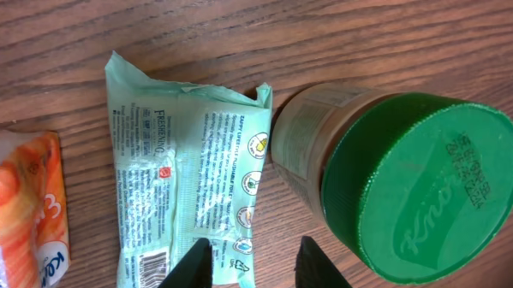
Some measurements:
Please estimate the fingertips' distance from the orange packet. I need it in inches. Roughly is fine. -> 3 inches.
